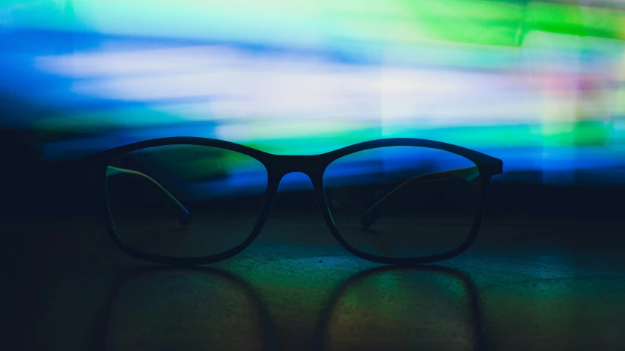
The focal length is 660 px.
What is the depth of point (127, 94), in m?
0.259
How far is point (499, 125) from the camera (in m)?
0.257
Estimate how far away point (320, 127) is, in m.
0.256
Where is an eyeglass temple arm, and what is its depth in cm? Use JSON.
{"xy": [413, 183], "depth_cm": 25.4}
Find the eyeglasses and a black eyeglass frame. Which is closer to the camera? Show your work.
Eyeglasses: pixel (246, 184), depth ≈ 26.0 cm
Black eyeglass frame: pixel (272, 183), depth ≈ 21.7 cm
Compare the depths: 21.7 < 26.0
Closer: black eyeglass frame
